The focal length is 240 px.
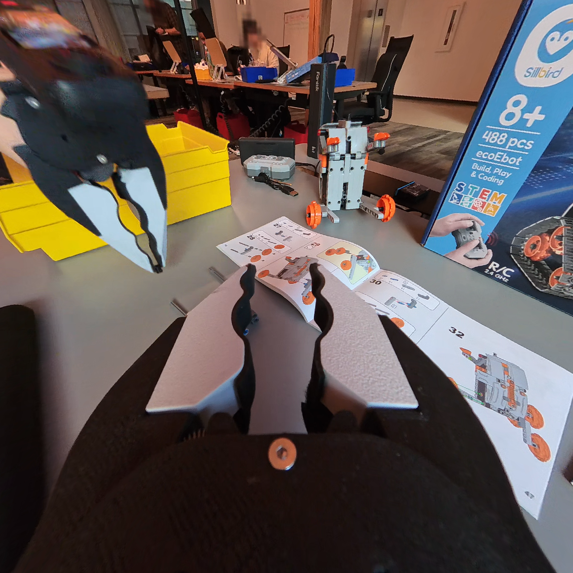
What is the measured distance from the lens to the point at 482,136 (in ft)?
0.760

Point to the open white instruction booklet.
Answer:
(343, 276)

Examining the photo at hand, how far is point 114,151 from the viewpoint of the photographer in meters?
0.192

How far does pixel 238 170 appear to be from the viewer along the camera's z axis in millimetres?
567

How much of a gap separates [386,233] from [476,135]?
5.75 inches

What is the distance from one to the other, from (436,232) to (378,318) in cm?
27.7

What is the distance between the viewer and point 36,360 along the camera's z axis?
0.694 feet

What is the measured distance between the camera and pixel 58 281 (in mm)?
293

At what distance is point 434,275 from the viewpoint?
0.288 meters

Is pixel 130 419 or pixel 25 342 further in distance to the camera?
pixel 25 342

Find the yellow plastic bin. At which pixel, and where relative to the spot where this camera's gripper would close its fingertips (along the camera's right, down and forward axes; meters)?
(198, 173), offset (-0.131, -0.156, 0.209)

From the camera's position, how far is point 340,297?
10.4 centimetres

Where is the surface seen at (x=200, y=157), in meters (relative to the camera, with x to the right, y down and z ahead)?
(-0.124, -0.188, 0.349)

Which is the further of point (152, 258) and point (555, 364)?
point (152, 258)

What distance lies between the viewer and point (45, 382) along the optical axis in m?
0.201

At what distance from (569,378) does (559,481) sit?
3.48 inches

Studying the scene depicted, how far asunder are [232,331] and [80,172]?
0.205 meters

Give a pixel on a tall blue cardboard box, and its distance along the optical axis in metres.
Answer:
(511, 155), 0.221 metres

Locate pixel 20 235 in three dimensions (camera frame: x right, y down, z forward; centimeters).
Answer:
(-30.8, -5.9, 27.8)
